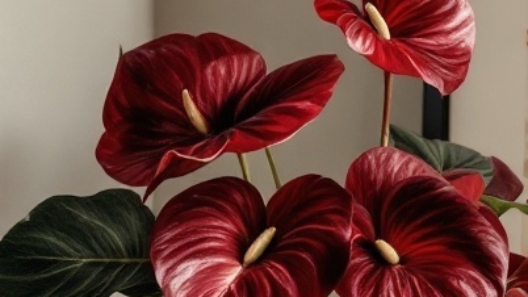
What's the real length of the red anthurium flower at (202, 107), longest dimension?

Roughly 0.15 meters.

